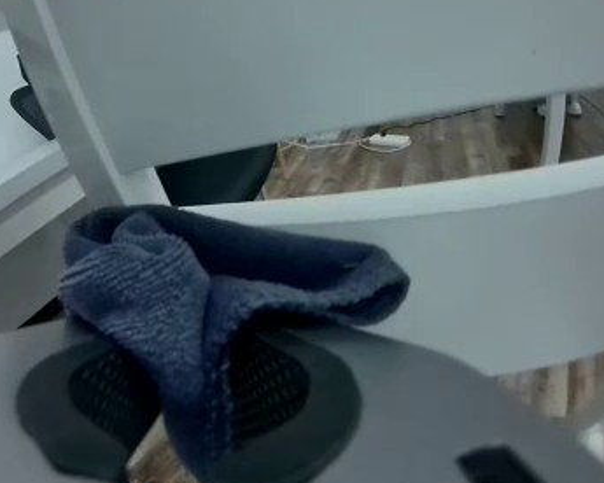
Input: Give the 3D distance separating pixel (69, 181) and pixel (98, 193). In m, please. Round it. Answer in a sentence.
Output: The vector from pixel (69, 181) to pixel (98, 193) has a length of 0.25 meters.
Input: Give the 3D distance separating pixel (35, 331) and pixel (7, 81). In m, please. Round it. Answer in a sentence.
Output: The vector from pixel (35, 331) to pixel (7, 81) has a length of 1.32 meters.
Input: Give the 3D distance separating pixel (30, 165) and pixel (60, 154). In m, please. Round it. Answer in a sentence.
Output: The vector from pixel (30, 165) to pixel (60, 154) has a length of 0.04 meters.
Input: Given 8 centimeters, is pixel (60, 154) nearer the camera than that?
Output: nope
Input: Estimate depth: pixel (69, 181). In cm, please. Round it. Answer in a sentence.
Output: From the lens, pixel (69, 181) is about 23 centimeters away.
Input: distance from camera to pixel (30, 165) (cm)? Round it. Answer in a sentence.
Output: Pixel (30, 165) lies at roughly 17 centimeters from the camera.
